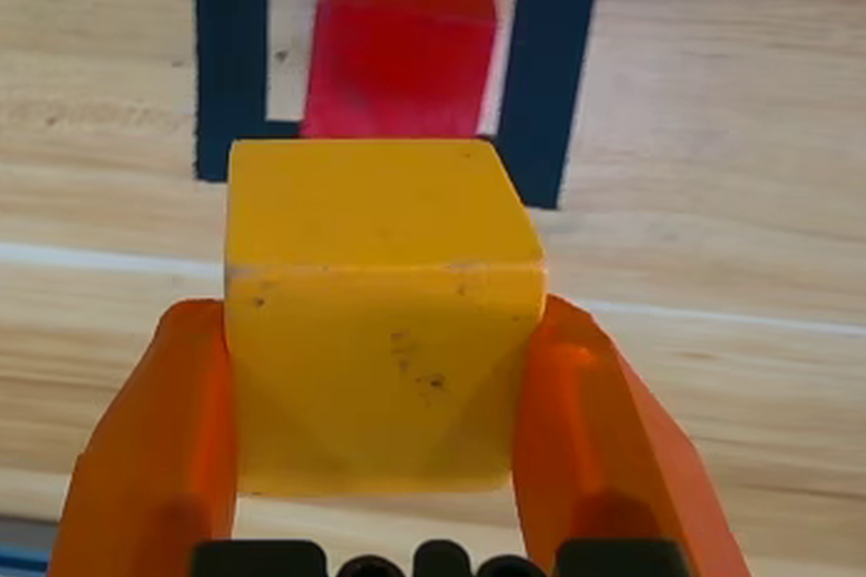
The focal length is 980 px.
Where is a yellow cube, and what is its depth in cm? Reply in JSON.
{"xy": [384, 254], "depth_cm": 12.6}
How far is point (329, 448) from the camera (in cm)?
13.9
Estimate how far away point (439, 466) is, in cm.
14.1
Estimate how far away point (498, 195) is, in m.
0.137
